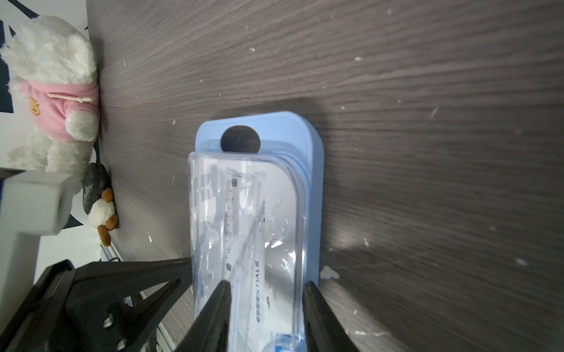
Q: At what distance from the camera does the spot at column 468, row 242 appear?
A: That's 0.069 m.
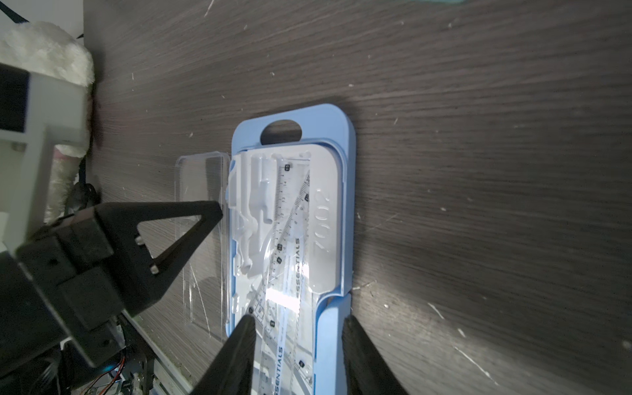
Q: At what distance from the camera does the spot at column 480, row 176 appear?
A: That's 0.105 m.
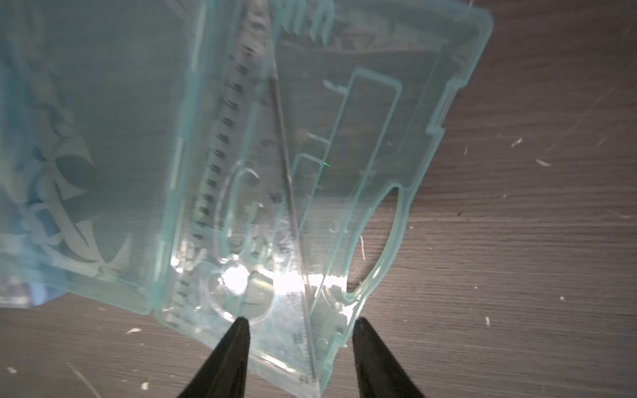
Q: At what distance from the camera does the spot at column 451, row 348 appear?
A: That's 0.161 m.
